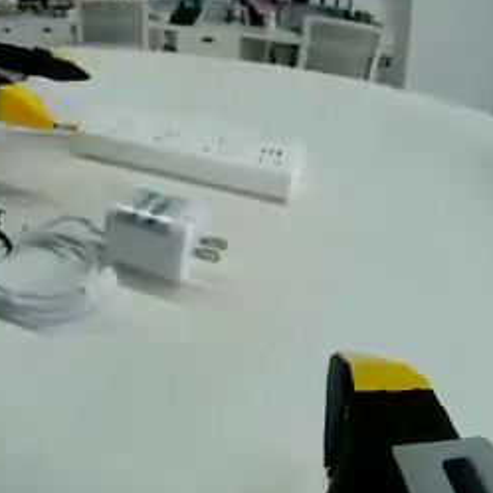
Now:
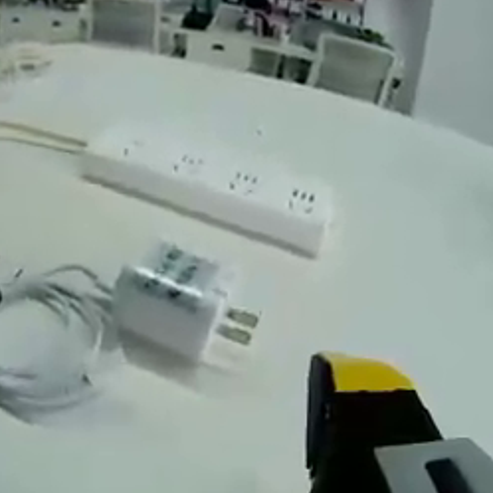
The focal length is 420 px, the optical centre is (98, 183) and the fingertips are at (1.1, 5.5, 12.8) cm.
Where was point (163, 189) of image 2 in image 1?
[148, 158]
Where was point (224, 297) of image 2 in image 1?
[193, 223]
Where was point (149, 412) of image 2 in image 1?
[139, 321]
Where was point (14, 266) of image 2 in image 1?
[21, 221]
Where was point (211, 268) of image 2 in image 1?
[182, 203]
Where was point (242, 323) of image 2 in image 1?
[213, 246]
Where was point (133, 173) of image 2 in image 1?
[121, 148]
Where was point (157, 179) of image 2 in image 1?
[141, 150]
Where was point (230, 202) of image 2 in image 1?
[208, 164]
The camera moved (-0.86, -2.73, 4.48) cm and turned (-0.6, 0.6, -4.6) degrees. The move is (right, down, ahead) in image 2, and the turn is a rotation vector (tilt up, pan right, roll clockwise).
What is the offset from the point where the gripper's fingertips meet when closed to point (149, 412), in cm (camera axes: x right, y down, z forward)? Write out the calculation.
Same point in image 1: (139, 321)
Lens distortion: too large to triangulate
Depth ≈ 15.2 cm
Right of the camera ≈ 2.1 cm
Down from the camera ≈ 9.4 cm
Offset = (right, down, depth) − fingertips = (2.1, 9.4, 15.2) − (1.1, 5.5, 12.8) = (1.0, 3.9, 2.4) cm
Between the fingers? no
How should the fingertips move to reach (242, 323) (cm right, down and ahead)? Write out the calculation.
Same point in image 1: (213, 246)
Lens distortion: too large to triangulate
Depth ≈ 18.0 cm
Right of the camera ≈ 6.7 cm
Down from the camera ≈ 6.6 cm
Offset = (right, down, depth) − fingertips = (6.7, 6.6, 18.0) − (1.1, 5.5, 12.8) = (5.6, 1.1, 5.2) cm
Between the fingers? no
